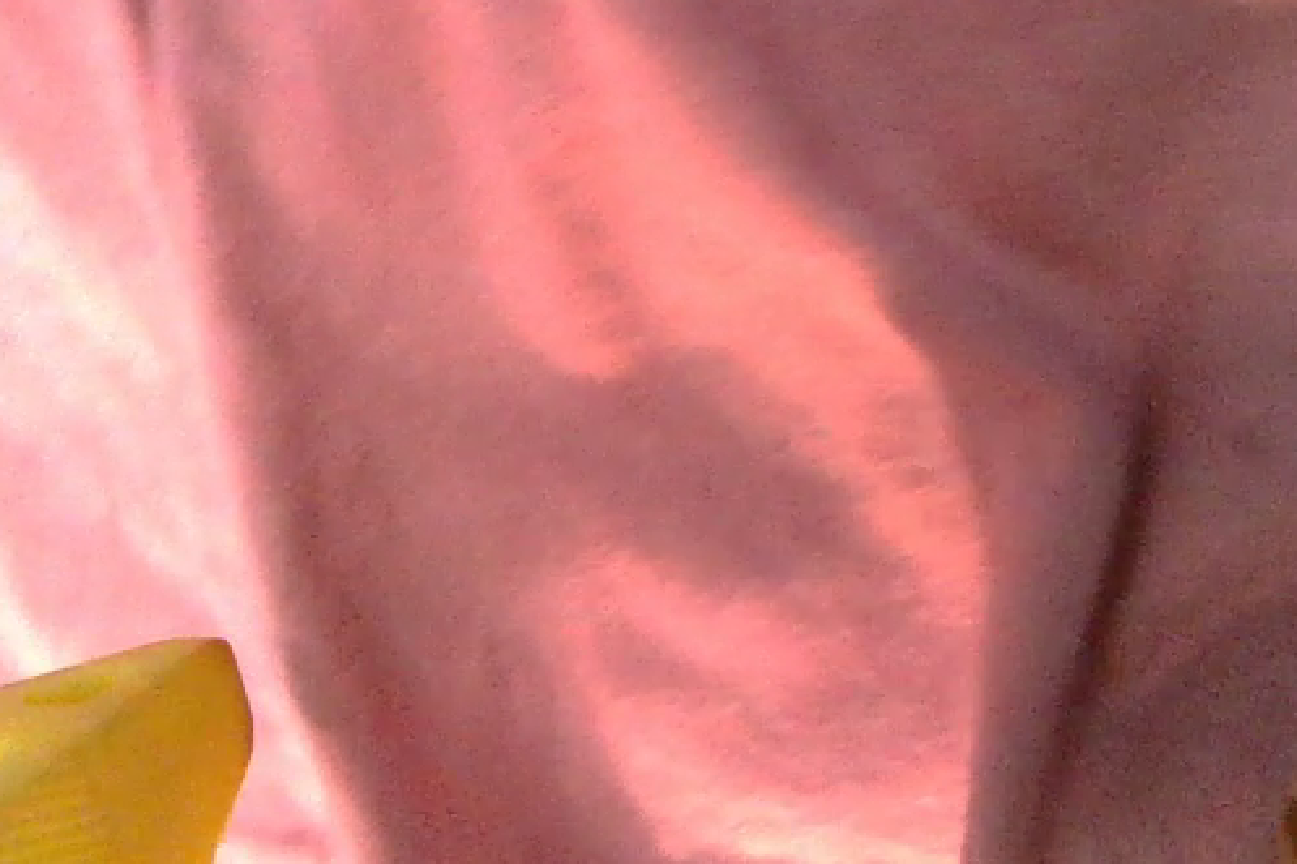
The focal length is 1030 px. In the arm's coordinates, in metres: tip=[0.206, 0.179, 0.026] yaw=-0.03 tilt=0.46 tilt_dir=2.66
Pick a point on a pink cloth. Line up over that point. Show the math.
Pink cloth: at (773, 249)
Going straight down, the gripper lands at: (778, 617)
Error right in the image ≈ 0.000 m
Error up in the image ≈ 0.038 m
Image right, in the arm's axes = (cos(yaw), sin(yaw)) = (cos(-0.03), sin(-0.03)) = (1.000, -0.030)
Image up, in the arm's axes = (-sin(yaw), cos(yaw)) = (0.030, 1.000)
Move = error right × image right + error up × image up = 0.000 × (1.000, -0.030) + 0.038 × (0.030, 1.000) = (0.001, 0.038) m
Target = tip + move = (0.206, 0.179) + (0.001, 0.038) = (0.207, 0.217) m
Distance to move = √(0.001² + 0.038²) = 0.038 m
Lined up before the move (within 0.02 m)? 0.038 ≥ 0.02, so no
